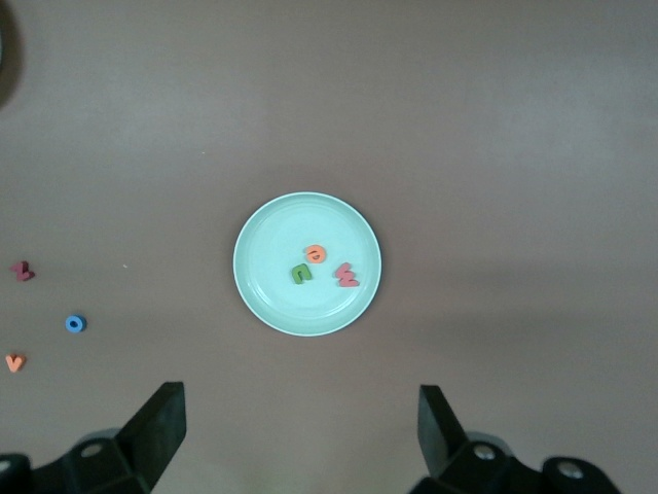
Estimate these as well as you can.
depth at the spot at pixel [44, 307] (cm) ... 57.6
viewer distance to the green plate at [269, 288] (cm) ... 56.0
which nearer the spot at pixel [337, 34] or the spot at pixel [411, 359] ... spot at pixel [337, 34]
